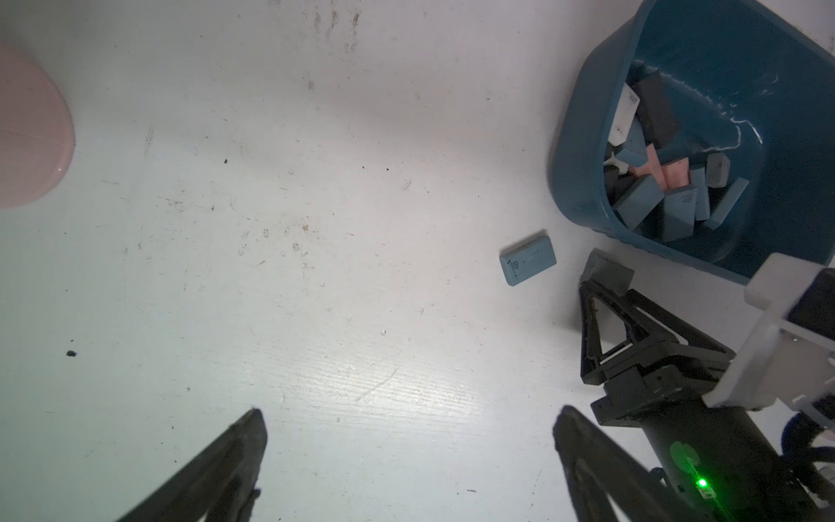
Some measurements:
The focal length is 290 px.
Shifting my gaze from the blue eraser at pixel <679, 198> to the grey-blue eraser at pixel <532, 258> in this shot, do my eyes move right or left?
Left
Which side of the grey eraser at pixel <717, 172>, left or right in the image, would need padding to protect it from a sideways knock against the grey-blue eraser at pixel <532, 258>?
Left
